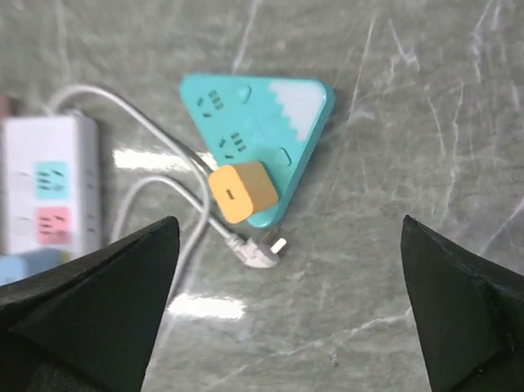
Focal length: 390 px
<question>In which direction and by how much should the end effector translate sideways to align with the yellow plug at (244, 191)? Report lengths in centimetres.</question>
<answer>left 3.7 centimetres</answer>
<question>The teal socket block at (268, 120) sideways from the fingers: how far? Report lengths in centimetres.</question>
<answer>left 2.3 centimetres</answer>
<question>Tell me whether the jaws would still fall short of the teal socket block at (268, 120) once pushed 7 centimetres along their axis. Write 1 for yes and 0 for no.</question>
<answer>1</answer>
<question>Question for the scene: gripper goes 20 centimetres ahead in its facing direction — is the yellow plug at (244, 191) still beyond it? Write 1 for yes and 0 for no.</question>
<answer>0</answer>
